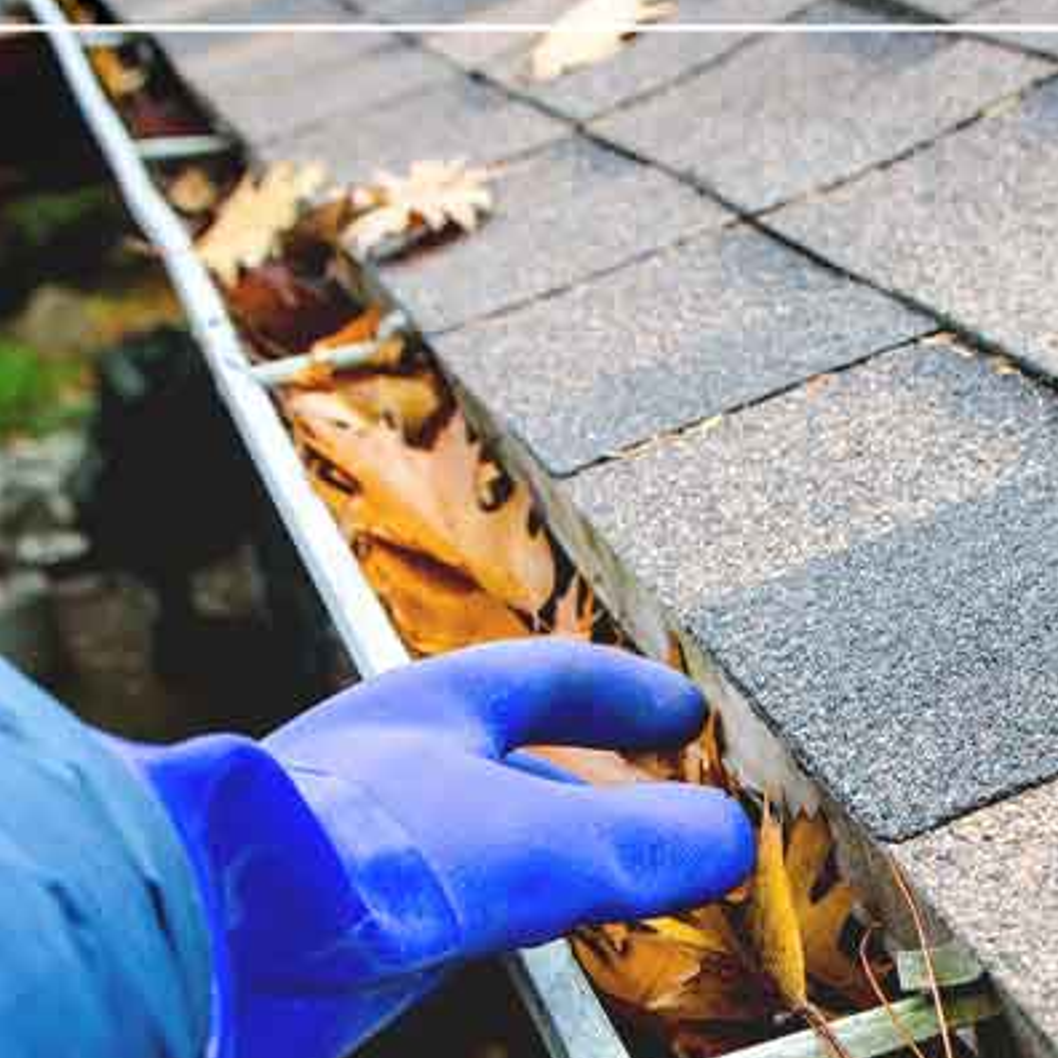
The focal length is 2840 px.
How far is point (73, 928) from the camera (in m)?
0.73
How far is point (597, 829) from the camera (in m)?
0.95
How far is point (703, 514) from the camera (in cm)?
103.9
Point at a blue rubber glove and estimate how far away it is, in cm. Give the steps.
Location: (423, 842)
Endpoints: (215, 939), (701, 720)
Size in pixels = √((701 - 215)² + (939 - 720)²) = 533 px
Real size ≈ 17.3 cm
Depth = focal length · real size / size in pixels = 2840 · 17.3 / 533 = 92.2 cm
